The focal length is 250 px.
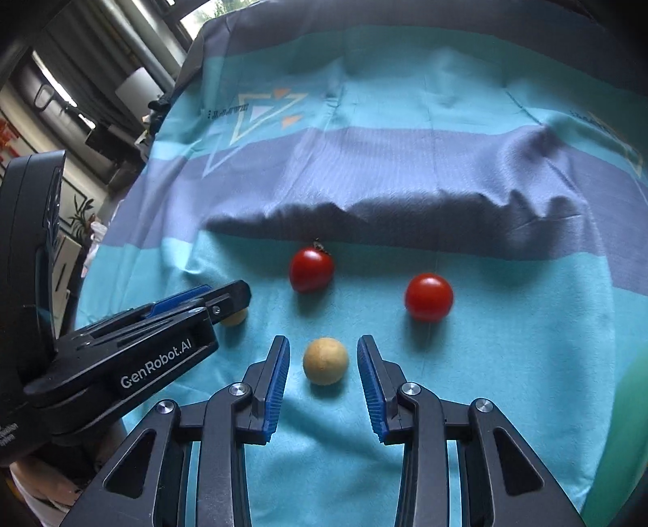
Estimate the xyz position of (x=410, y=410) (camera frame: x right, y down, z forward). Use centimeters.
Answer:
(2.9, 4.4, 7.1)

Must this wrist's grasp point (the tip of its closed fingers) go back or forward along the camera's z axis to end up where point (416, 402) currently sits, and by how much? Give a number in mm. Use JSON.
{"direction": "back", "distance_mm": 60}

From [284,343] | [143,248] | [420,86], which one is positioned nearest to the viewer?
[284,343]

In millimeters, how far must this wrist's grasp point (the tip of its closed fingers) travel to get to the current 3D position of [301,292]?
49

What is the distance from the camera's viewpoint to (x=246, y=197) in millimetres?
223

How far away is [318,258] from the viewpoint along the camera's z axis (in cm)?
15.6

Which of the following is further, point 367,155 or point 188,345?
point 367,155

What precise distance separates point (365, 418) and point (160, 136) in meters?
0.528

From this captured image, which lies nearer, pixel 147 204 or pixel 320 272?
pixel 320 272

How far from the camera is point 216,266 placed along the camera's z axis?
185 mm

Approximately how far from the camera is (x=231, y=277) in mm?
188

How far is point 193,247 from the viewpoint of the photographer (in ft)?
0.617

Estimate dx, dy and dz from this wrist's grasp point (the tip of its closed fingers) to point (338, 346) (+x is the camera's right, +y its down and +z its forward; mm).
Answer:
(7, 0, 1)

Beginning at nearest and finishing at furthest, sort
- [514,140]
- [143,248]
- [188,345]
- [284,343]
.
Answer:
[188,345] → [284,343] → [514,140] → [143,248]

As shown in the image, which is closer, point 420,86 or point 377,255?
point 377,255

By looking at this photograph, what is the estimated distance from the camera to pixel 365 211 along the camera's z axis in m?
0.148

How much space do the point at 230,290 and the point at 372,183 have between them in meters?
0.119

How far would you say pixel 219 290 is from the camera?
13.7cm

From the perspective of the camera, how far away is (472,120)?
0.191m

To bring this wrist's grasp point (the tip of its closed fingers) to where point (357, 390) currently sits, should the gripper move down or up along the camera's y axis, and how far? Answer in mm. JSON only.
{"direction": "down", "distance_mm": 27}

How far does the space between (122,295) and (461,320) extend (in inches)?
13.96

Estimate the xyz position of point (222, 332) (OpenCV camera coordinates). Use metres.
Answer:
(-0.076, 0.041, 0.176)

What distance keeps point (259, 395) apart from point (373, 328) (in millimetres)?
88

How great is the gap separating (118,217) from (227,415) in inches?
18.41

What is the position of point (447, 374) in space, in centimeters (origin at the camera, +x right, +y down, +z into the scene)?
(7.0, 5.4, 12.0)

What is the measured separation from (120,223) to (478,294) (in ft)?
1.632

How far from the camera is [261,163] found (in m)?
0.251
